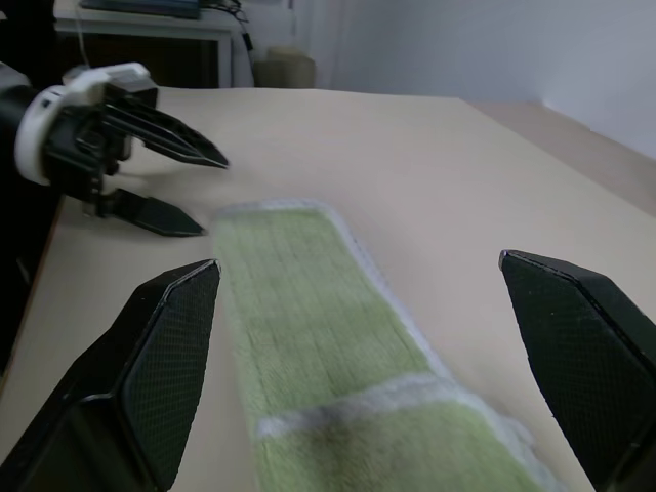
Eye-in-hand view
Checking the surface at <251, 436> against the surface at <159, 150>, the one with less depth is the surface at <251, 436>.
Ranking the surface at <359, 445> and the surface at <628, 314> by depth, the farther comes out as the surface at <359, 445>.
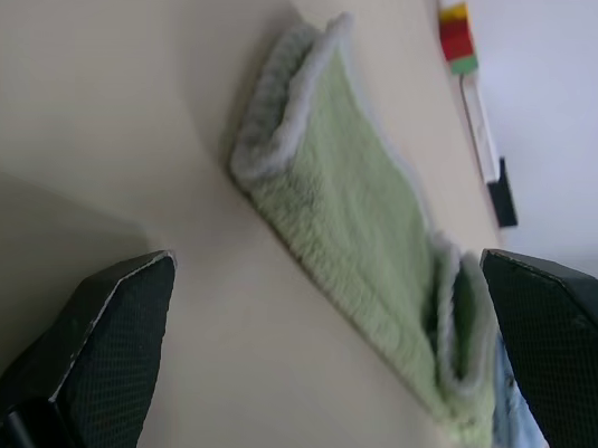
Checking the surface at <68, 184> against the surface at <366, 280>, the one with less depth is the surface at <68, 184>.
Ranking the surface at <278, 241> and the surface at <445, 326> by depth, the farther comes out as the surface at <445, 326>.
